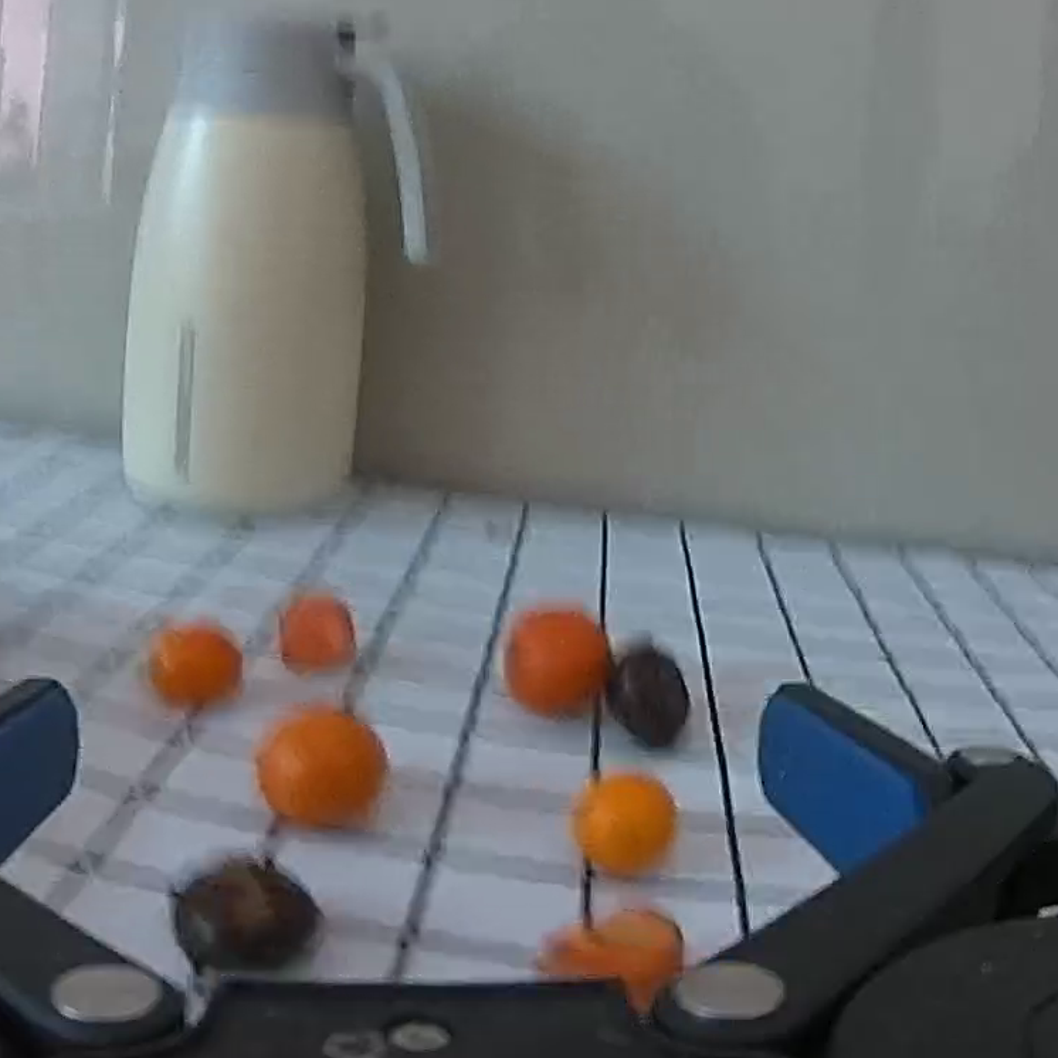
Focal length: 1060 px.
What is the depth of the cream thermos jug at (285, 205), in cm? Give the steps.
Actual span ≈ 26.9 cm
Edge pixels: (255, 511), (304, 18)
Apparent span = √((304 - 255)² + (511 - 18)²) = 495 px
Depth = focal length × actual span / apparent span = 1060 × 26.9 / 495 = 57.6 cm
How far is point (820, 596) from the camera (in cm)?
55.0
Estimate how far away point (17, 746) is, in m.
0.110
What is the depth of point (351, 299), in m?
0.588
